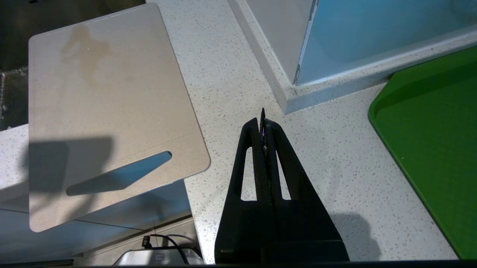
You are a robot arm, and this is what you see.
Operator: How far is the board near (x=104, y=104) from me, looking through this camera (m)?
Robot: 0.379m
Operator: What would you say the width of the board near (x=104, y=104) is (m)?
Robot: 0.248m
Operator: How far does the board near (x=104, y=104) sit from the green tray near (x=432, y=141) (m)?
Robot: 0.499m
Operator: Estimate the distance between the camera and the green tray near (x=432, y=141). Measure in m.
Robot: 0.341m
